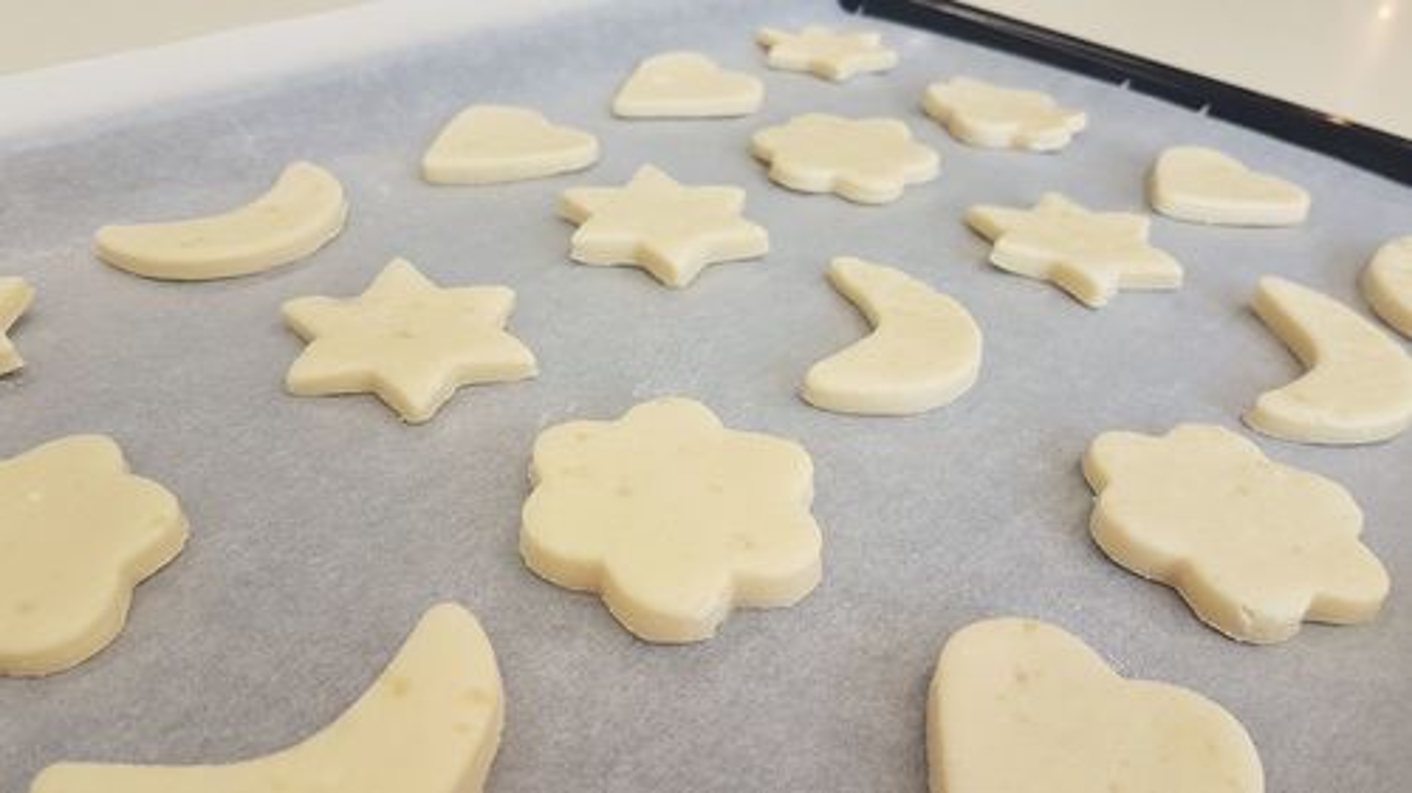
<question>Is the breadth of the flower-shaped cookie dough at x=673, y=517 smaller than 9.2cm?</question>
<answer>yes</answer>
